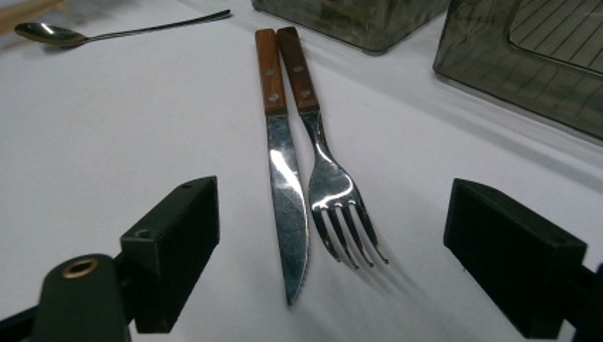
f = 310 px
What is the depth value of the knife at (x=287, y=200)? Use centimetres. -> approx. 15 cm
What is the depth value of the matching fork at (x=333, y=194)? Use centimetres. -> approx. 15 cm
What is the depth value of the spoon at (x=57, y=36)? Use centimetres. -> approx. 27 cm
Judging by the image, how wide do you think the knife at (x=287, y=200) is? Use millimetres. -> approx. 13 mm
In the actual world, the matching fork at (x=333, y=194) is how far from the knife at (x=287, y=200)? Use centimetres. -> approx. 2 cm
